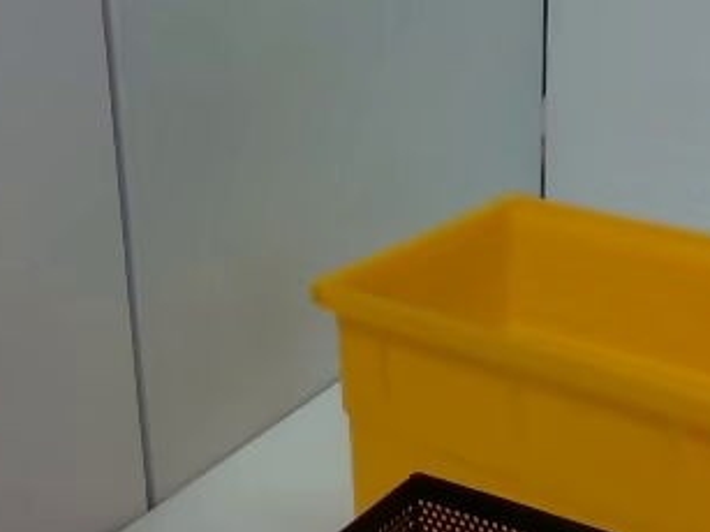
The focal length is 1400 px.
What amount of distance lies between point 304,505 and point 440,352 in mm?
141

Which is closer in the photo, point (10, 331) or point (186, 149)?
point (10, 331)

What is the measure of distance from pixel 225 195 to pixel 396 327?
5.78 inches

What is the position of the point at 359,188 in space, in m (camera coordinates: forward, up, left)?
(0.745, 0.041, -0.002)

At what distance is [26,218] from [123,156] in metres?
0.058

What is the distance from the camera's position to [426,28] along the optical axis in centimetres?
77.8

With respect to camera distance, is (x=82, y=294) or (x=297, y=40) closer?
(x=82, y=294)

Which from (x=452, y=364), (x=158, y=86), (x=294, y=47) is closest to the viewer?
(x=452, y=364)

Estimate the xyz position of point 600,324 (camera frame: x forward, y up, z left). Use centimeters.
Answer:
(63.3, -2.6, -10.8)

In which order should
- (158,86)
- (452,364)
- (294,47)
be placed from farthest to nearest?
(294,47)
(158,86)
(452,364)

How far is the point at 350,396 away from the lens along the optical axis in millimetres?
574

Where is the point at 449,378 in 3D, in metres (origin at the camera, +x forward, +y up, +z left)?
(0.534, -0.042, -0.036)

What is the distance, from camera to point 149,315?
0.618 m

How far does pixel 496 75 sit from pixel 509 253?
23.4 centimetres

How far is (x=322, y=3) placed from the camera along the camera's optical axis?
689mm

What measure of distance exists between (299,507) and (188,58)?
0.677 ft

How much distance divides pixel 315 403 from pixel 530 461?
22.7 cm

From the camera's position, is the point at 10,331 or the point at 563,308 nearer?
the point at 10,331

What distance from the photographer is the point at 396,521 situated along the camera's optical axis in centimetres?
43.0

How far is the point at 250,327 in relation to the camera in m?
0.684

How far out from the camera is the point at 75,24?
55.2 cm

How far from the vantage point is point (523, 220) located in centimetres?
64.5

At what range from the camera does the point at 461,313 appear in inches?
24.79
